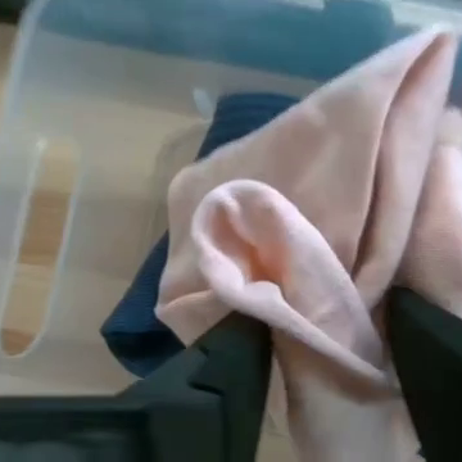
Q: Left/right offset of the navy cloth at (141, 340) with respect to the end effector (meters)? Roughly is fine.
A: 0.06 meters to the left
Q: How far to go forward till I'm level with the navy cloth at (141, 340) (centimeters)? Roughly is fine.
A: around 2 centimeters
